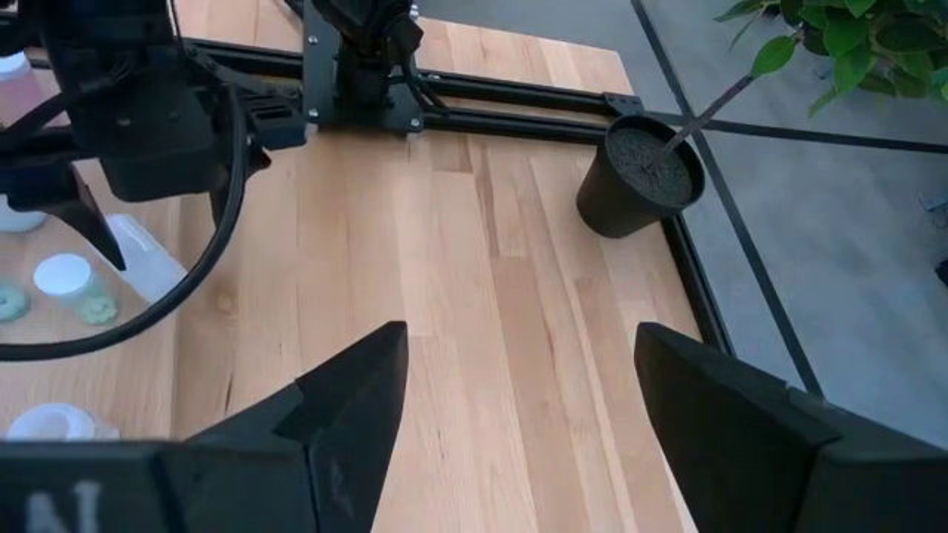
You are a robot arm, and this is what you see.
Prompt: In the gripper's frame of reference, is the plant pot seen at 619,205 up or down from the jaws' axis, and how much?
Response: 6.2 centimetres down

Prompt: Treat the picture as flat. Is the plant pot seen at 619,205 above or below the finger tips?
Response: above

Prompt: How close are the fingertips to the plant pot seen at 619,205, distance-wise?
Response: about 43.2 centimetres

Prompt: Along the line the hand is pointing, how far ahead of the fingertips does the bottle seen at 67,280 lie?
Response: about 15.8 centimetres

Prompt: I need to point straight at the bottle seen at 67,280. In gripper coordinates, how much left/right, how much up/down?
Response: 25.4 centimetres to the left; 4.9 centimetres down

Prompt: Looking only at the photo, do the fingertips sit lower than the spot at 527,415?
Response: no

